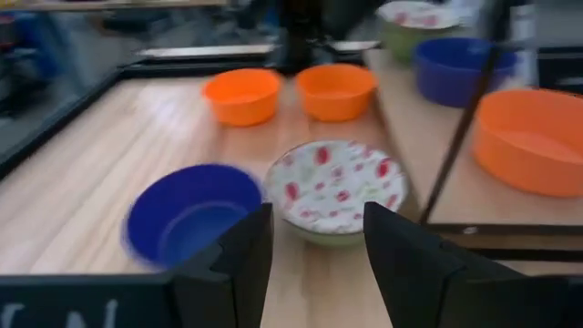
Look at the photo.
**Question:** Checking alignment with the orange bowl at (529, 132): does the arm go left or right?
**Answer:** right

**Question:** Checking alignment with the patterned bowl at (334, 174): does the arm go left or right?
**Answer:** right

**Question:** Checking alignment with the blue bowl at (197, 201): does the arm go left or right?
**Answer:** left

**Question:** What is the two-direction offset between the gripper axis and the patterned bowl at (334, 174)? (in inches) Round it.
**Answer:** right: 1in; down: 2in

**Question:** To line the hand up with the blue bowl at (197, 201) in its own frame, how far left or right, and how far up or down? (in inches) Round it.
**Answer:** left: 4in; down: 3in

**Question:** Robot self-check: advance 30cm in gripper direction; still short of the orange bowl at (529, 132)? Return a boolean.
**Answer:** false

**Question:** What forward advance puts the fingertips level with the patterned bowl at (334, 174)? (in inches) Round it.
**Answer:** approx. 8in

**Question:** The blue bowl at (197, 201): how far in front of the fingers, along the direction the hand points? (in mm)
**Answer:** approx. 181mm

